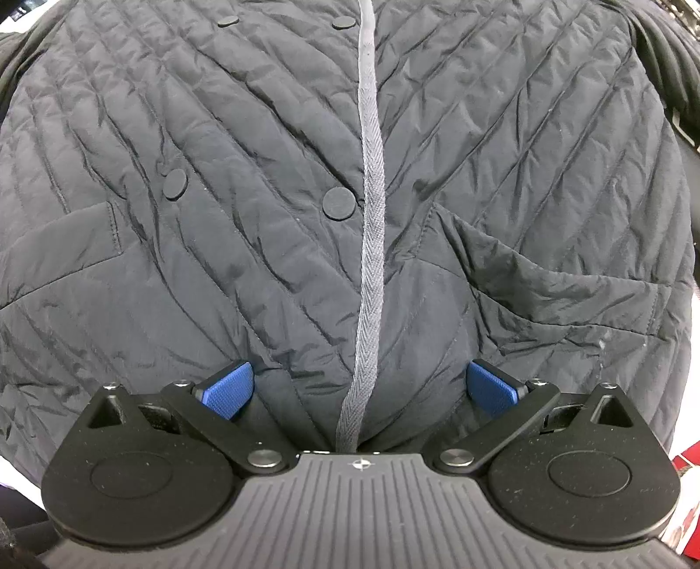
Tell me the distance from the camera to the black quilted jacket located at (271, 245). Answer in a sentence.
The black quilted jacket located at (271, 245) sits about 0.265 metres away.
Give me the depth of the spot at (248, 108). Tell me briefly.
0.266 metres.
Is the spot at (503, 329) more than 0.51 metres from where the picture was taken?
no
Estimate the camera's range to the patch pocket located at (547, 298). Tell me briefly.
Depth: 0.255 metres.
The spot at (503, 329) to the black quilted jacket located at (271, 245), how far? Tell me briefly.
My estimate is 0.224 metres.
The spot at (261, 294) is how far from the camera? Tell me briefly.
0.265 metres or so.
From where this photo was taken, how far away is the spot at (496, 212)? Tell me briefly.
Roughly 0.287 metres from the viewpoint.
